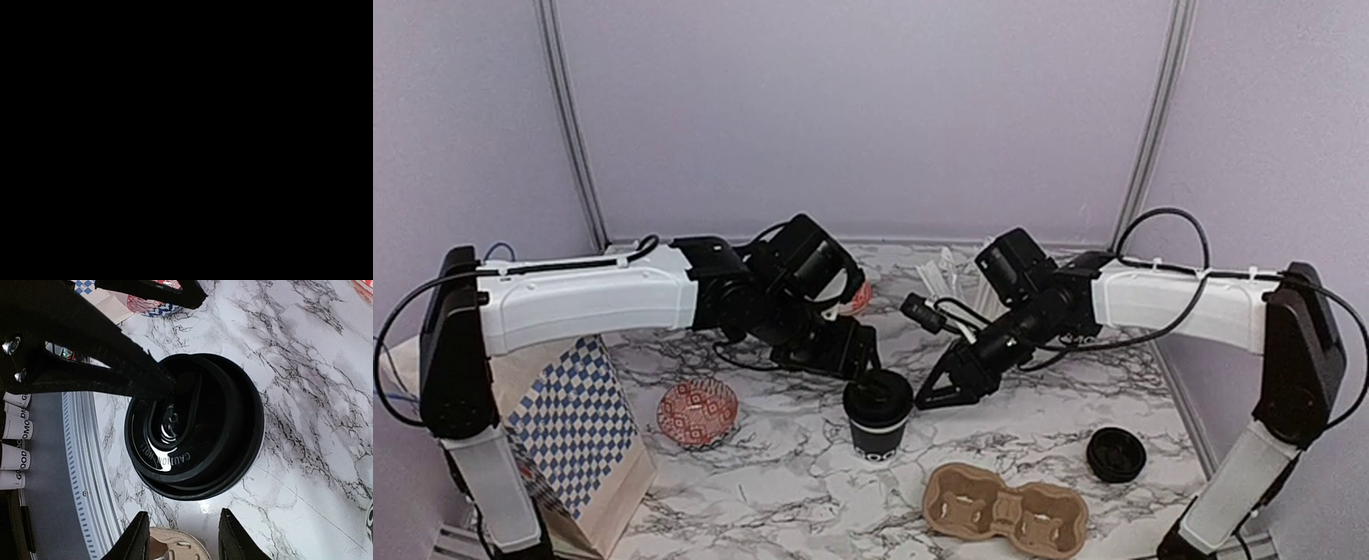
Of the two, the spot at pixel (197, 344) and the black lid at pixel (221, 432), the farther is the spot at pixel (197, 344).
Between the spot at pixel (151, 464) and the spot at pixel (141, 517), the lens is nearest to the spot at pixel (141, 517).
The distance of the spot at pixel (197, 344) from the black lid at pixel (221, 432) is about 21cm.
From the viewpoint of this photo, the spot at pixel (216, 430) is 9cm away.
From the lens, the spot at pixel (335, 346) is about 17cm away.
